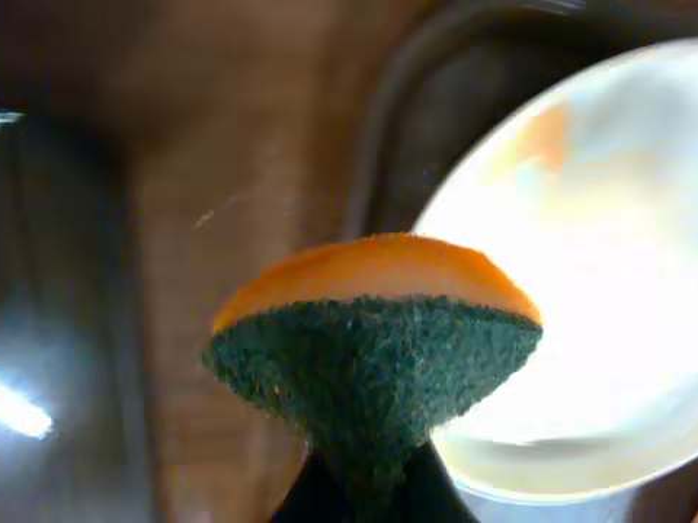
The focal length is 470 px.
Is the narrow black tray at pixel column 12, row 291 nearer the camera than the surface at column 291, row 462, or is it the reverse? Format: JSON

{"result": "narrow black tray at pixel column 12, row 291"}

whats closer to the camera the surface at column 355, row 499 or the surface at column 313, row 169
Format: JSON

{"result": "surface at column 355, row 499"}

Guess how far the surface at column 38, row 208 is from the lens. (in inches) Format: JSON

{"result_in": 6}

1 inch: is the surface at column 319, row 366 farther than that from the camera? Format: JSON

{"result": true}

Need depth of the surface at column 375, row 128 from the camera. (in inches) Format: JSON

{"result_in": 6}

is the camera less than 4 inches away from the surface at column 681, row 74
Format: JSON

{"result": false}

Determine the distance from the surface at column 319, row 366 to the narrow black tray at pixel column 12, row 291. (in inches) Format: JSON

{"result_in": 6}

